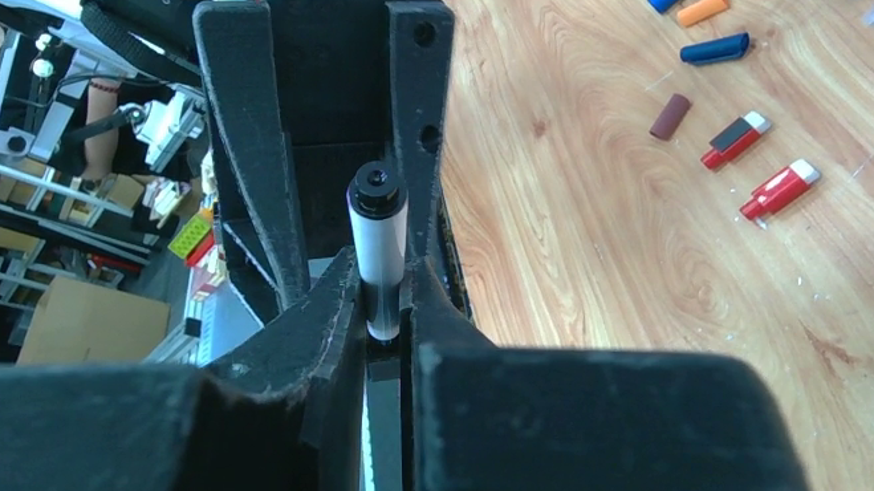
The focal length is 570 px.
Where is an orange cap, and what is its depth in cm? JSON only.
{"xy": [710, 5], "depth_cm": 38.5}
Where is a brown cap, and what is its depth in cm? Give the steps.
Pixel: (670, 117)
Edge pixels: (658, 137), (684, 95)
Size in pixels = √((684 − 658)² + (137 − 95)²) = 49 px
True size ≈ 3.2 cm
Depth = focal length × true size / size in pixels = 570 × 3.2 / 49 = 37.2 cm
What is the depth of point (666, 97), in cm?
39.3
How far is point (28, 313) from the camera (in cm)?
447.2
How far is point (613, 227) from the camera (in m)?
0.388
